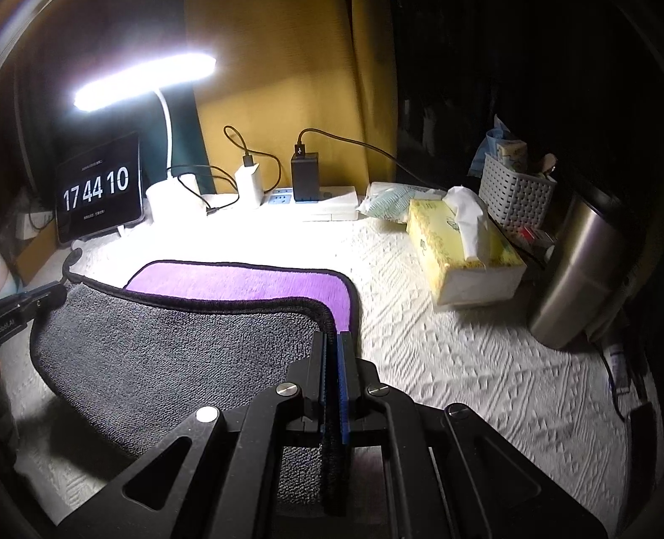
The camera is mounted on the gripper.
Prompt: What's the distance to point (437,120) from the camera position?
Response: About 0.347 meters

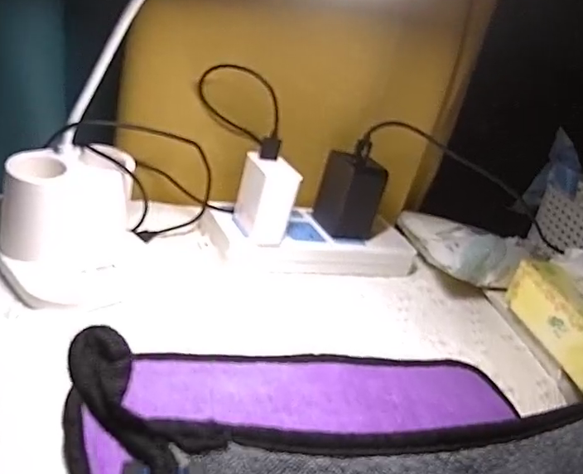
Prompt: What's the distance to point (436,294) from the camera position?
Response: About 0.467 meters

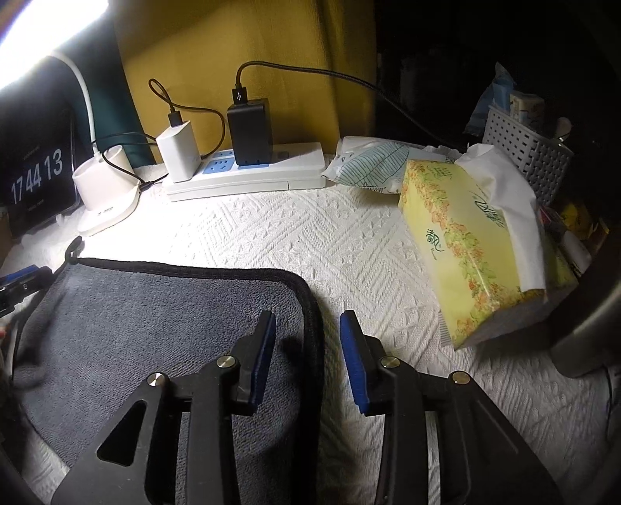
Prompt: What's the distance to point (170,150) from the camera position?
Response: About 0.202 meters

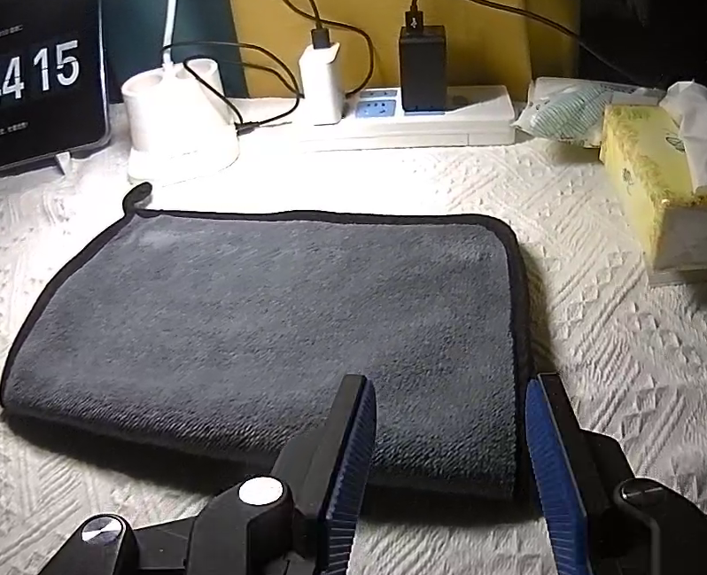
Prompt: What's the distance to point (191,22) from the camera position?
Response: About 0.485 meters

